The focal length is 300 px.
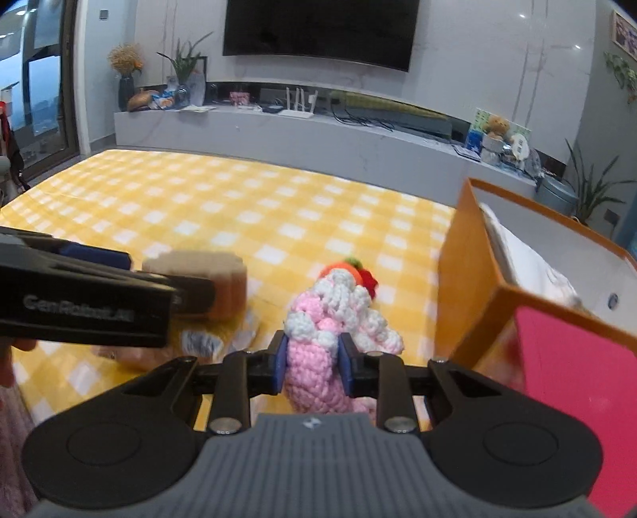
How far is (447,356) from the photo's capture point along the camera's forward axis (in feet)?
0.65

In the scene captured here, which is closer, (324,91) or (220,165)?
(220,165)

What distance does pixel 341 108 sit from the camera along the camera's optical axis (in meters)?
1.67

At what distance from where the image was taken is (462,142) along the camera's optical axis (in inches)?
61.18

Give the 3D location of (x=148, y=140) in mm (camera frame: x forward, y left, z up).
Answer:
(1894, 1285, 989)

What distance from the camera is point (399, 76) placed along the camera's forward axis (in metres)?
1.43

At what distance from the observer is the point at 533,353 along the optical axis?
0.10 m

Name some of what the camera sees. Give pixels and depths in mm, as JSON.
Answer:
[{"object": "open orange cardboard box", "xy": [530, 279], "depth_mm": 199}]

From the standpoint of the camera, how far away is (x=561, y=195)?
1064 mm

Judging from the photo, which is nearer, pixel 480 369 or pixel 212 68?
pixel 480 369

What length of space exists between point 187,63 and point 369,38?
127.1 cm

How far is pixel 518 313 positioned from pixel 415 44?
1.81 m

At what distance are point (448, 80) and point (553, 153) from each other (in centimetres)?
81.4

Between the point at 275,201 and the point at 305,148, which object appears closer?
the point at 275,201

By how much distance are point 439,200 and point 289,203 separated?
1.37 metres

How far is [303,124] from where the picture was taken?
154.5 cm

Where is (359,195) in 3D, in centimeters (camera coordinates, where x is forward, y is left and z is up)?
(48.4, -7.3, 12.2)

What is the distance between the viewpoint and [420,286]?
315 mm
